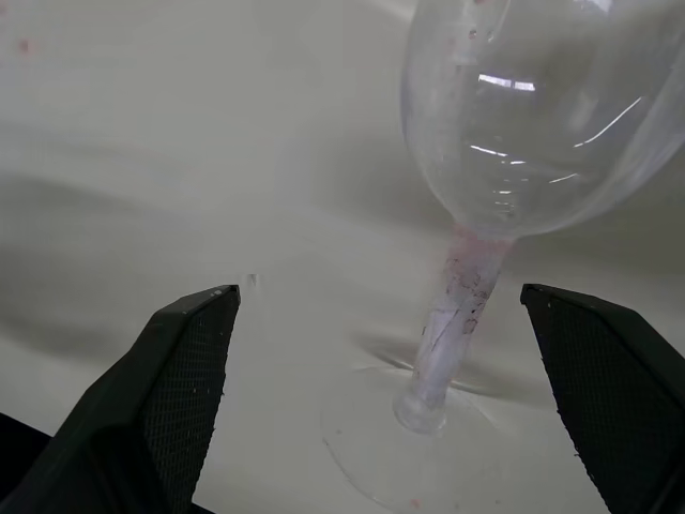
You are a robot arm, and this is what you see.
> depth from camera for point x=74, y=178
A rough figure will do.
21 cm
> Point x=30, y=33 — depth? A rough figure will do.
19 cm
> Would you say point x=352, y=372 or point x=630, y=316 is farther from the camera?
point x=352, y=372
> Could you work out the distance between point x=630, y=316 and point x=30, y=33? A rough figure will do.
24 cm
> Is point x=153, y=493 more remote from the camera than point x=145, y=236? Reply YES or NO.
NO
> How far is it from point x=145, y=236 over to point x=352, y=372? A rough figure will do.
12 cm
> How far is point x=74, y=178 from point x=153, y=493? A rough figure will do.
19 cm
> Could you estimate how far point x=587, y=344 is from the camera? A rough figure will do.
8 cm
